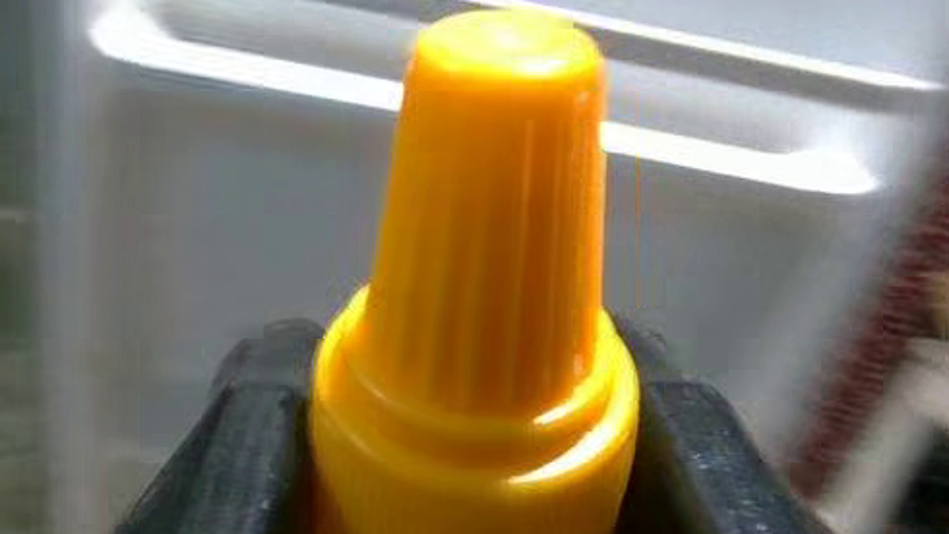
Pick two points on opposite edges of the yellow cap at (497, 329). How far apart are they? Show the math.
Real size ≈ 2.4 cm
Edges: (339, 316), (618, 340)
Size in pixels = sqrt((618 - 339)^2 + (340 - 316)^2) = 280 px
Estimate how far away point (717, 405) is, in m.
0.069
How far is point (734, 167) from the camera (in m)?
0.359
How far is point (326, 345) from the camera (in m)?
0.070
